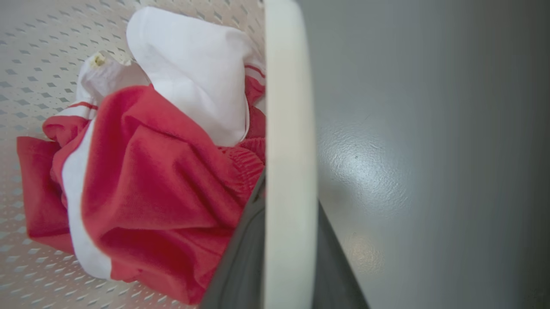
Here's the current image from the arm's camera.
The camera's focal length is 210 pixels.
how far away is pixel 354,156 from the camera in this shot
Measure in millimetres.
Pixel 354,156 sits about 182 mm away.
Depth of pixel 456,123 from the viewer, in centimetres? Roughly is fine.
Roughly 17 cm from the viewpoint.
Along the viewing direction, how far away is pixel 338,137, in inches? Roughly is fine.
7 in from the camera.
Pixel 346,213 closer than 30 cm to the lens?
yes
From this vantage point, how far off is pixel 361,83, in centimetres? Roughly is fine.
Close to 18 cm.
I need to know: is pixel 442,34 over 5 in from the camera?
yes
